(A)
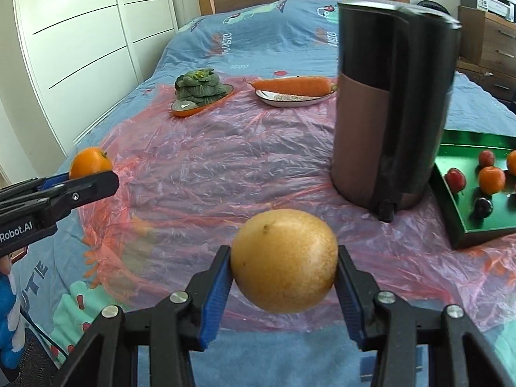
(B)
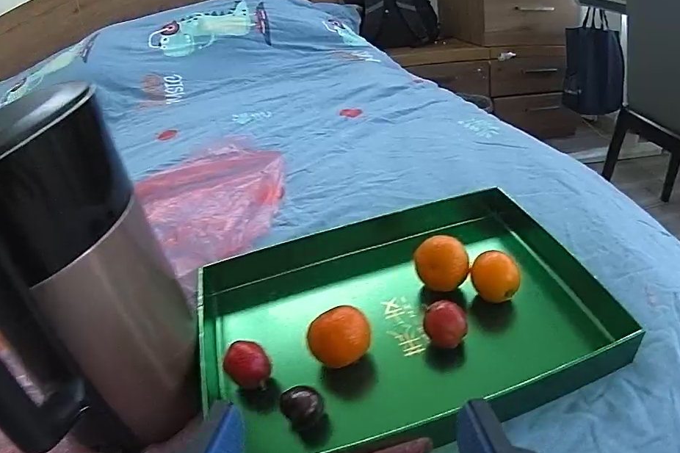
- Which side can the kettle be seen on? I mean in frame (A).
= right
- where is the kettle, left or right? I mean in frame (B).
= left
